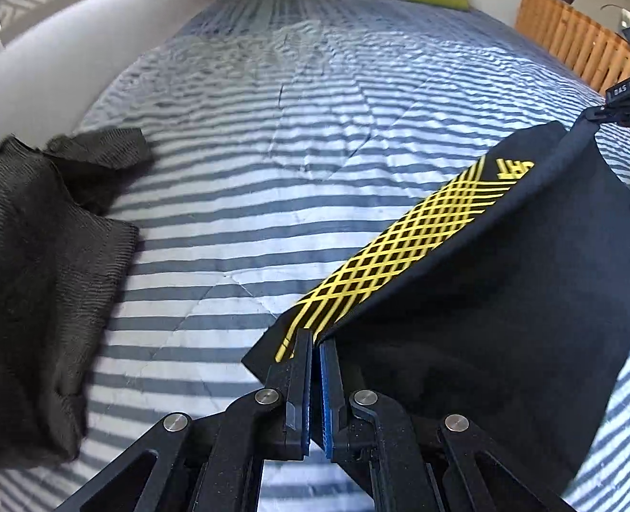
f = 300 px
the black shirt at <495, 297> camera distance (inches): 6
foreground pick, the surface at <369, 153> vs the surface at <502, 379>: surface at <502, 379>
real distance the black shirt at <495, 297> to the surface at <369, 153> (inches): 6
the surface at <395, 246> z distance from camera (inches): 8
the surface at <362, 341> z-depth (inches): 5
